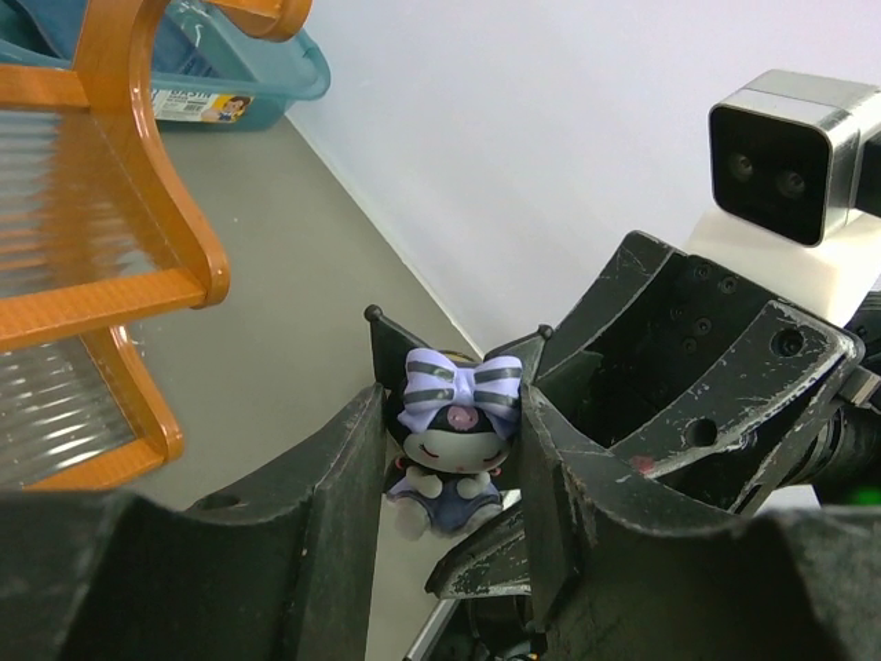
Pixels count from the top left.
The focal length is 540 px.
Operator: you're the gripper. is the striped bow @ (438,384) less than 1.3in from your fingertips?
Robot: Yes.
